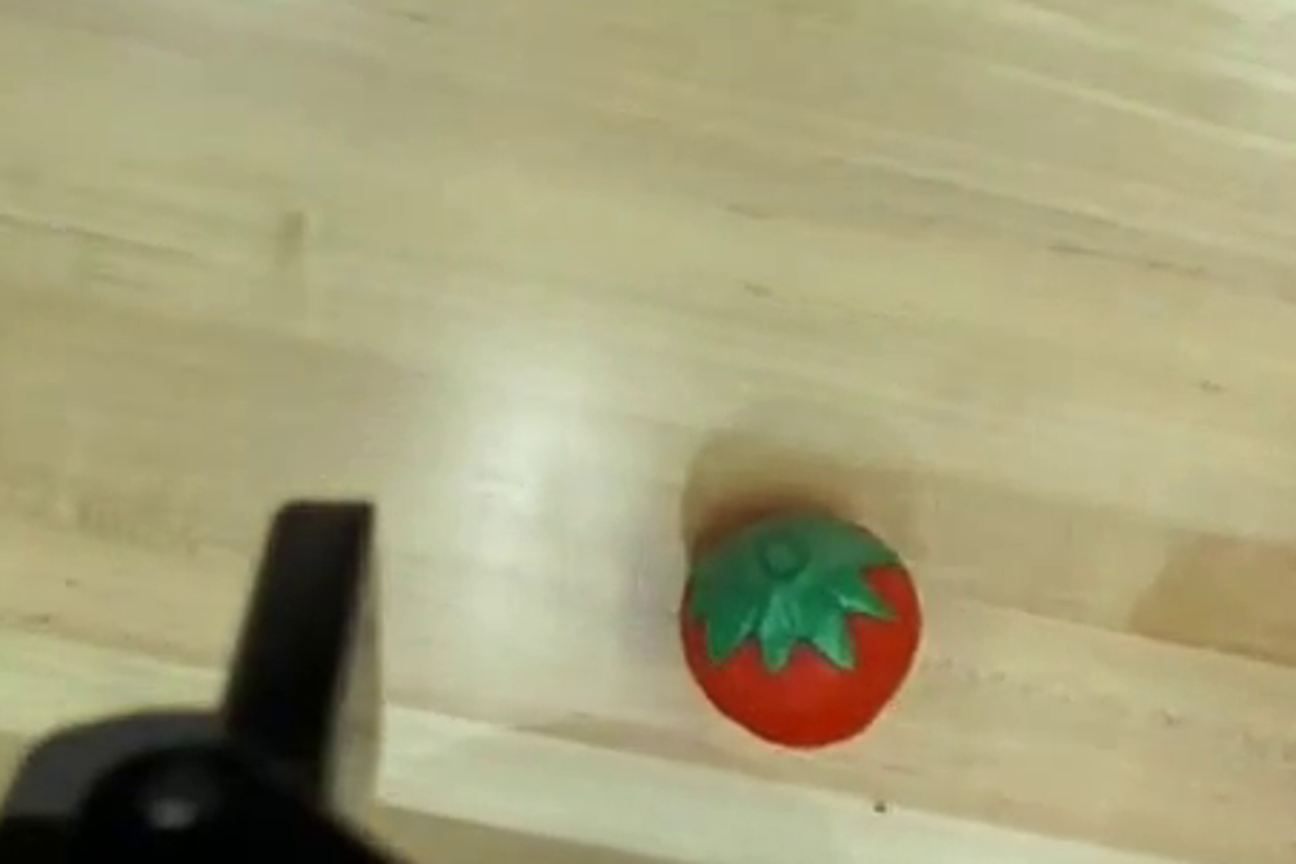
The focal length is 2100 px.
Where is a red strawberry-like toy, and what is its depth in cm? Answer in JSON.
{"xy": [805, 622], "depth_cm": 37.7}
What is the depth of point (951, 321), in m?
0.394
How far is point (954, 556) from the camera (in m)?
0.416
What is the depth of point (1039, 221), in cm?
38.6
